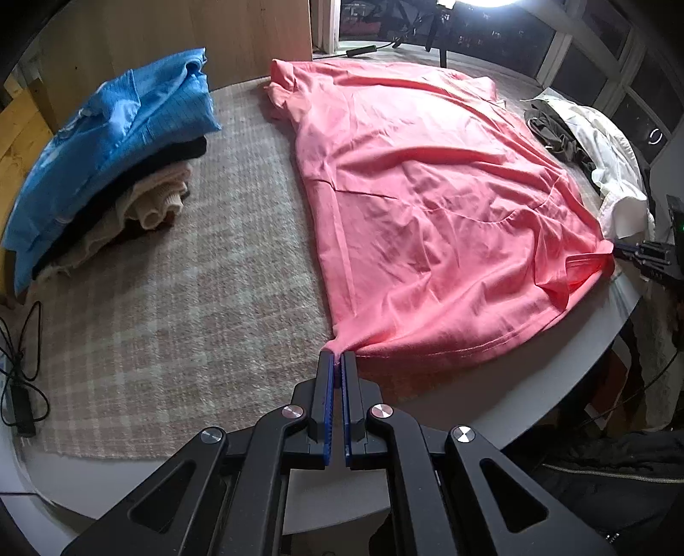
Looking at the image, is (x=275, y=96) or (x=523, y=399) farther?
(x=275, y=96)

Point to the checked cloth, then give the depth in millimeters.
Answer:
(193, 300), 194 millimeters

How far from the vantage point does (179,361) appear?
17.4 cm

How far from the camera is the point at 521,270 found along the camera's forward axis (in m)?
0.198

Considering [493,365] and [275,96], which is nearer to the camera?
[493,365]

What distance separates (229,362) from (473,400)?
0.605 ft

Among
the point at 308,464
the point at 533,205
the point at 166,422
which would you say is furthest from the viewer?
the point at 533,205

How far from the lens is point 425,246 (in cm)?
20.8

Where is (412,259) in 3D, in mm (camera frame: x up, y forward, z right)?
(25, 203, 58)

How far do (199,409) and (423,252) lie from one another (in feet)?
0.699

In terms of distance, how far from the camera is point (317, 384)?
96 mm

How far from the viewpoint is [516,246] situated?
0.694ft

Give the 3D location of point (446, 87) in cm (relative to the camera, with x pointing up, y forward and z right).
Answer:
(38.9, 36.0, 20.5)

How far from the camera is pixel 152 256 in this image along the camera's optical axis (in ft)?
0.680

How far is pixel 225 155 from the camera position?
0.261 metres

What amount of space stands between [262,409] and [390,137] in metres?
0.293

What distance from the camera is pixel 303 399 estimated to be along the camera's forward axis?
8.8cm

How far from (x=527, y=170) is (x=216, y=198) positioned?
384mm
